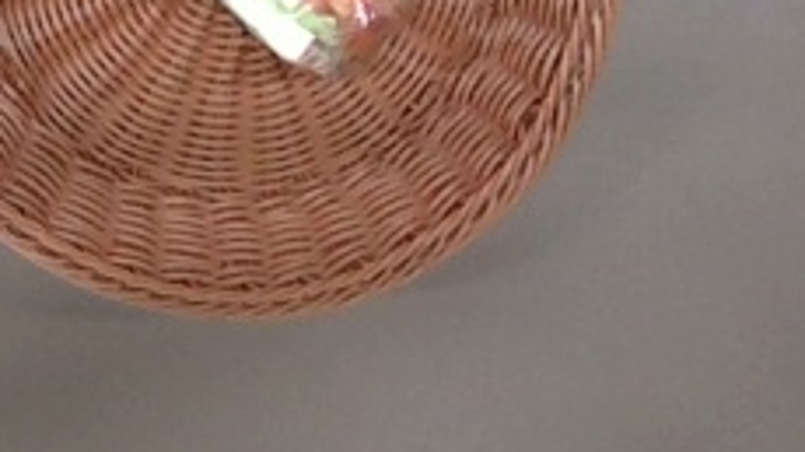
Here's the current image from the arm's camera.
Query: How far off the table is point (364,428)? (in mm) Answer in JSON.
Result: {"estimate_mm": 0}
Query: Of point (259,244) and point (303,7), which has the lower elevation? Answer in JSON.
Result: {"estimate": "point (259,244)"}
